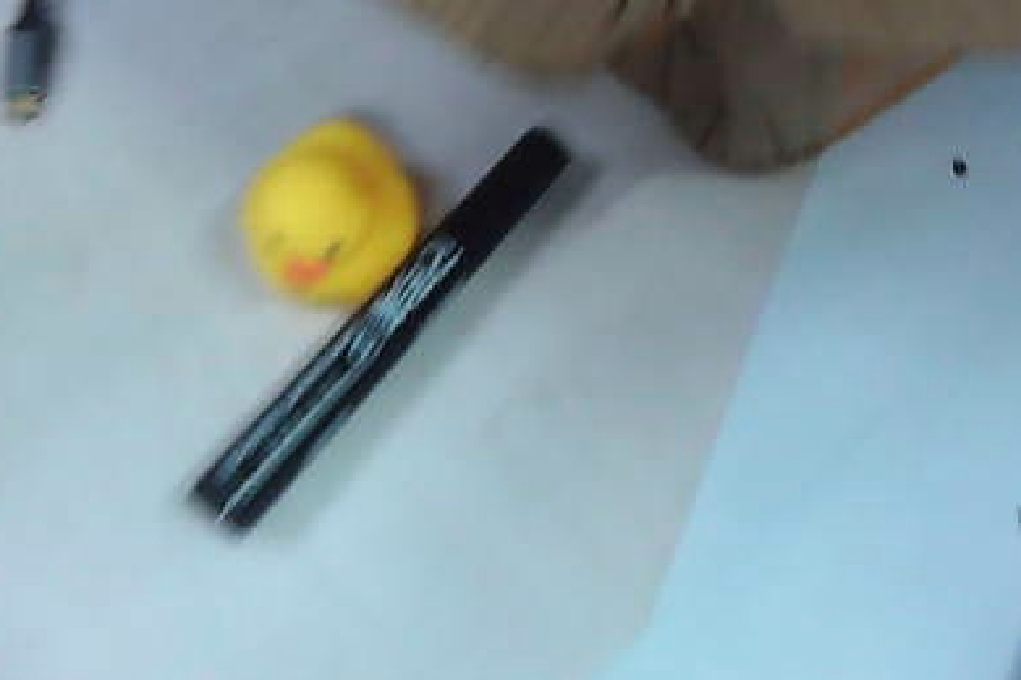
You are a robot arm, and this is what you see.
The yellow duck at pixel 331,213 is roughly 5 cm across.
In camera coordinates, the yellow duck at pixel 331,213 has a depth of 29 cm.
